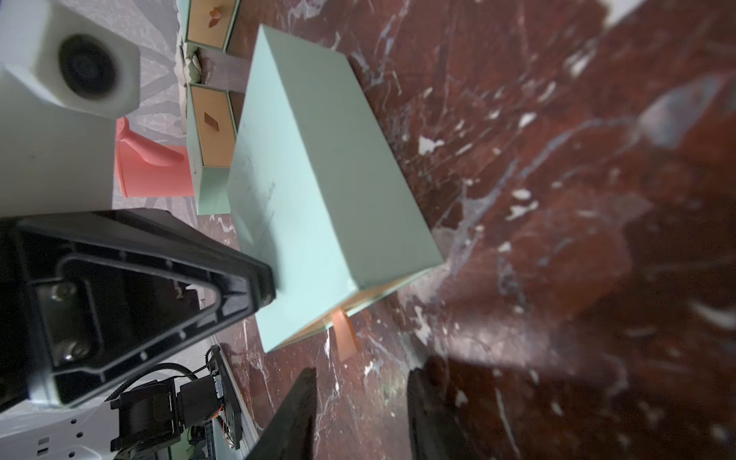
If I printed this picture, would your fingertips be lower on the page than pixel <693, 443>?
no
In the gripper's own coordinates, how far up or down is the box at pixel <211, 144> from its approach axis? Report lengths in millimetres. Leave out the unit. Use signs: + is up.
48
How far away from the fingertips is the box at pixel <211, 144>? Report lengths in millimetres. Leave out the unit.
236
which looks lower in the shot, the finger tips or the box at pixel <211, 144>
the finger tips
